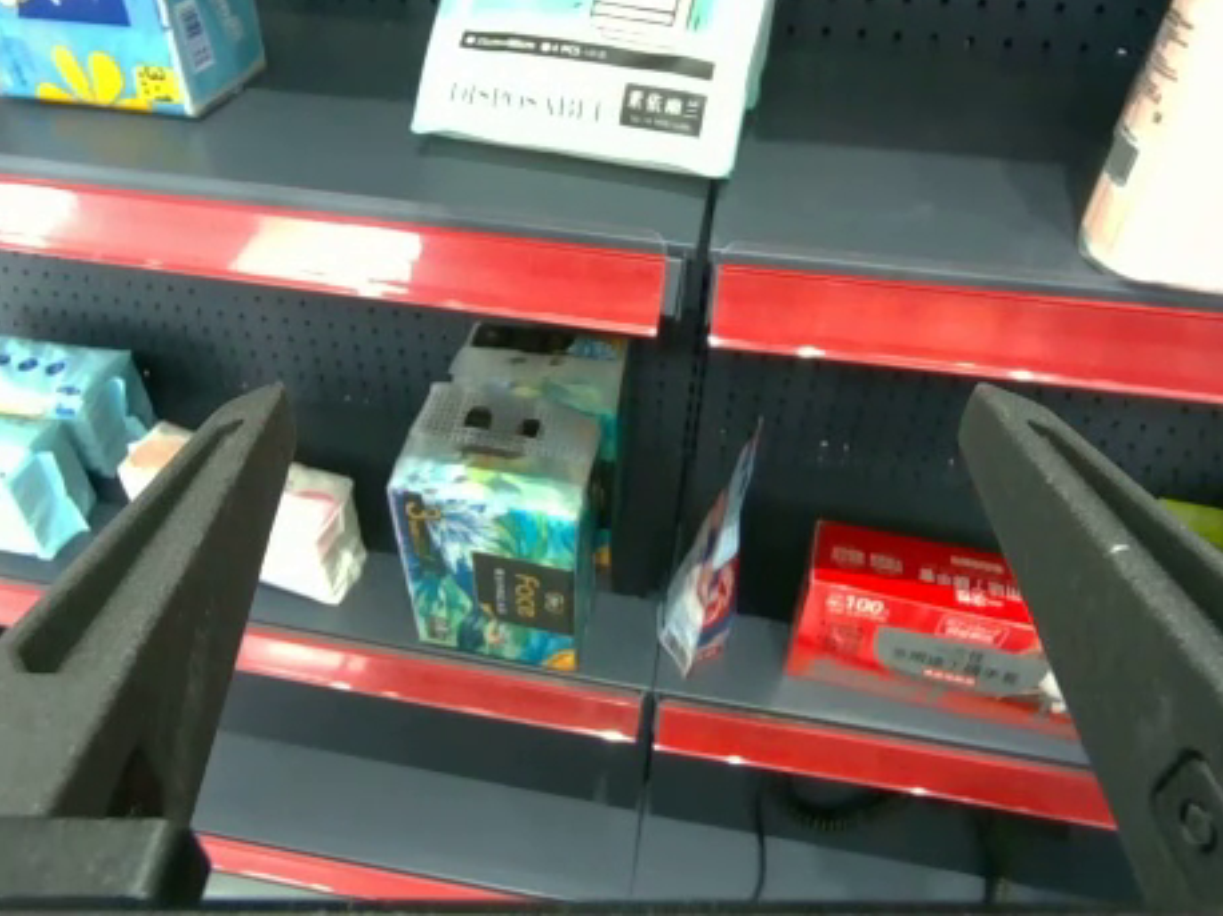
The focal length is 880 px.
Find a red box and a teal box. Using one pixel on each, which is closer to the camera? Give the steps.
Red box: pixel (917, 618), depth ≈ 63.4 cm
Teal box: pixel (108, 30), depth ≈ 48.9 cm
Compare the depths: 48.9 < 63.4
Closer: teal box
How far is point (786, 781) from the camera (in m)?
1.01
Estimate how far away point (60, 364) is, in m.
0.82
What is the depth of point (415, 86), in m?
0.56
